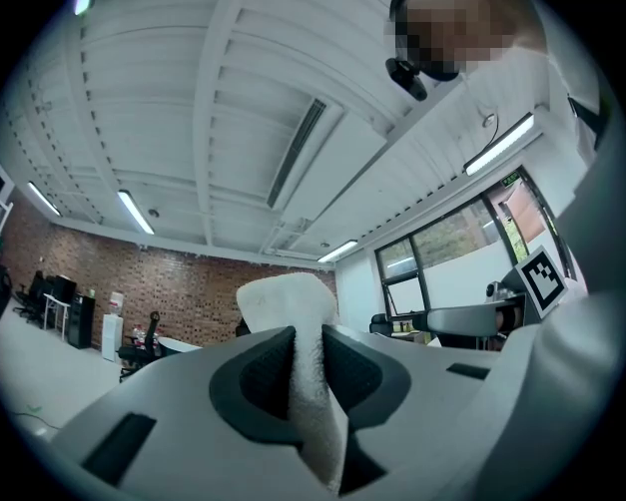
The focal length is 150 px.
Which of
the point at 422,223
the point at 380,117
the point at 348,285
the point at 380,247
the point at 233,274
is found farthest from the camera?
the point at 348,285

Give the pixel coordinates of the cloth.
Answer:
(288, 301)

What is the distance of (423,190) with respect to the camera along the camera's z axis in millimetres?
2202

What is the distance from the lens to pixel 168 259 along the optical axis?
252.4 centimetres

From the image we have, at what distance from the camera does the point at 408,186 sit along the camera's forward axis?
2.126m

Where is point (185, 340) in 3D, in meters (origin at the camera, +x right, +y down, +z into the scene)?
(-2.583, 1.856, 2.210)

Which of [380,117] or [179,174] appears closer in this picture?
[380,117]

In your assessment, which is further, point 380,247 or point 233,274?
point 380,247

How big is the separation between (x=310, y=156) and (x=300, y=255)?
2.818 m

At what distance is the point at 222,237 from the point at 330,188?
2.728m

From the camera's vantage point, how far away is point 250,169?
5.540 feet

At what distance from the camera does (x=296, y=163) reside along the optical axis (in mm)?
1330

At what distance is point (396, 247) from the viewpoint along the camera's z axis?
3.333 m

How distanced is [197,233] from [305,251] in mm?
2733

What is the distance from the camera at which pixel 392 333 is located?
2.235 m

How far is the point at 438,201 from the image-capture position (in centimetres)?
220.2

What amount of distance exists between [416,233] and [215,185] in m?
3.925

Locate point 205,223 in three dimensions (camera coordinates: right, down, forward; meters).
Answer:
(-1.944, -0.497, 2.338)
